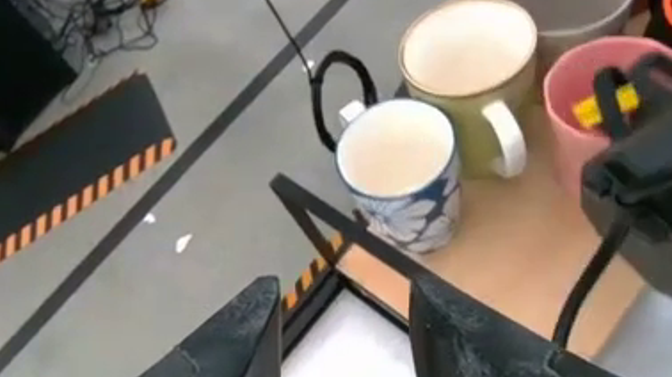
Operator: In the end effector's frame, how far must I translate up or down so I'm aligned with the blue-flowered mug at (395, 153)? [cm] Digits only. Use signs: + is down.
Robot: 4
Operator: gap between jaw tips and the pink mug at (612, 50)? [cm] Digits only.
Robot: 36
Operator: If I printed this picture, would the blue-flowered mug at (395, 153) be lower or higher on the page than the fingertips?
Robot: higher
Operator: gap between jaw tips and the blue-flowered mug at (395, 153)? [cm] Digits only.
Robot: 29
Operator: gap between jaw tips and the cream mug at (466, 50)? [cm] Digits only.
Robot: 34
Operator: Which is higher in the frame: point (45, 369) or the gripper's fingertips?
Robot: the gripper's fingertips
